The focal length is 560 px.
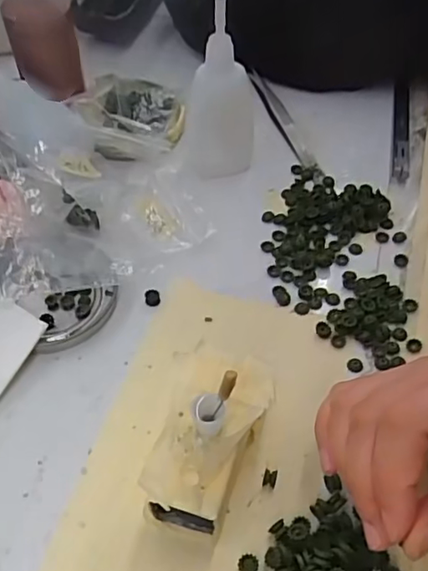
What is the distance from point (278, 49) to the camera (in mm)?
438

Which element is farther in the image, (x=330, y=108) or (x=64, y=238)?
(x=330, y=108)

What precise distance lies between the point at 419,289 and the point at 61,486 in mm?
224

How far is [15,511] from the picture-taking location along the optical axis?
0.246m

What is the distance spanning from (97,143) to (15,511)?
234 millimetres

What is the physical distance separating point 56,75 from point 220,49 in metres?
0.141

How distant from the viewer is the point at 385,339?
0.306 metres

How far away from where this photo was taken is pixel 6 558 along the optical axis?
0.231 m

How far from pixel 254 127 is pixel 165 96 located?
0.076 m

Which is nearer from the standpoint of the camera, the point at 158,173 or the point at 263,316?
the point at 263,316

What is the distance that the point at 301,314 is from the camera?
0.322 m

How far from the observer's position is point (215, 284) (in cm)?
33.6

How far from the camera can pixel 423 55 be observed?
46.6cm

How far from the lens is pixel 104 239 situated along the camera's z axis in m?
0.350

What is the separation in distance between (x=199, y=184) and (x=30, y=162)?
110mm

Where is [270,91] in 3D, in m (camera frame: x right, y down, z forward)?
(0.042, -0.140, 0.455)

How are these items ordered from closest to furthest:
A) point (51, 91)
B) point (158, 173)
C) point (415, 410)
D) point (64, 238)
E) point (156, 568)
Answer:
point (415, 410), point (156, 568), point (64, 238), point (158, 173), point (51, 91)

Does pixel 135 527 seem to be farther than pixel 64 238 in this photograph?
No

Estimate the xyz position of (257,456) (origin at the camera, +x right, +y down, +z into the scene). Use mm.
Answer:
(21, 83, 263)

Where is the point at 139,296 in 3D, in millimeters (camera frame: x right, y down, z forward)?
(-42, 8, 324)

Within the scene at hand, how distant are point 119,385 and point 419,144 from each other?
278 millimetres

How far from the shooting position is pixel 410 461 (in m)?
0.181

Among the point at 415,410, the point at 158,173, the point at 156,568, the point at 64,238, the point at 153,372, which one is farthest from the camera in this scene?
the point at 158,173
